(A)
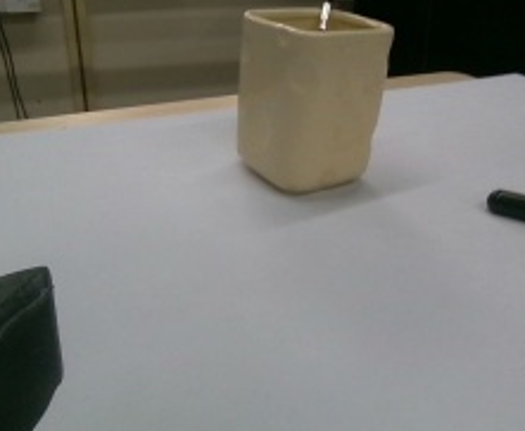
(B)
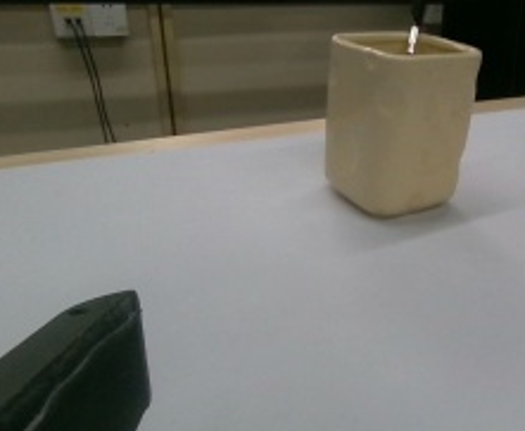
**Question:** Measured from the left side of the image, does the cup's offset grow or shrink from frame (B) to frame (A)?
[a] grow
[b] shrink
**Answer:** [b]

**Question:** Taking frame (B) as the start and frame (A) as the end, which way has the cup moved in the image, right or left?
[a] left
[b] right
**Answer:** [a]

